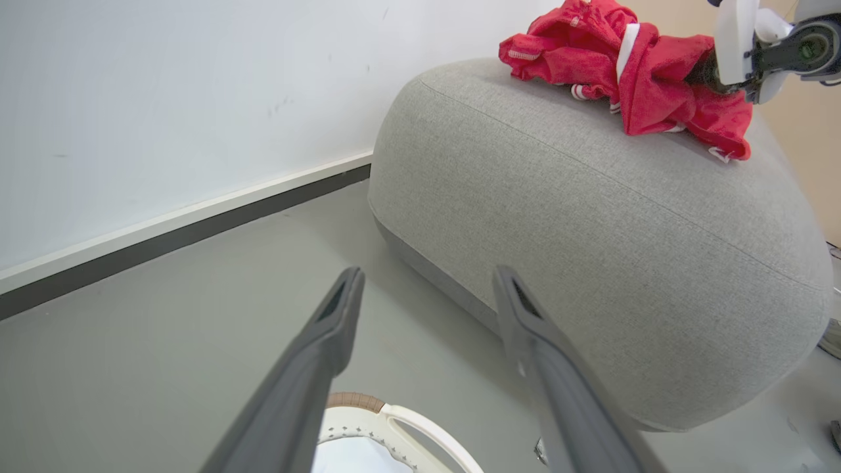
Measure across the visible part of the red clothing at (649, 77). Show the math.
Real size: about 25.4 cm
Endpoints: (528, 32), (751, 116)
Size in pixels = sqrt((751 - 528)^2 + (116 - 32)^2) = 238 px
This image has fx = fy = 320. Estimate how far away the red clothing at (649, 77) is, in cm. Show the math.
Depth = focal length * real size / size in pixels = 320 * 25.4 / 238 = 34.2 cm
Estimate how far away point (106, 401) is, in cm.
35.0
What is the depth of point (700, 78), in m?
0.305
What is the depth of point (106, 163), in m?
0.387
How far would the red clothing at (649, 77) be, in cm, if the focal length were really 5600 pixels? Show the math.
Depth = focal length * real size / size in pixels = 5600 * 25.4 / 238 = 597.6 cm
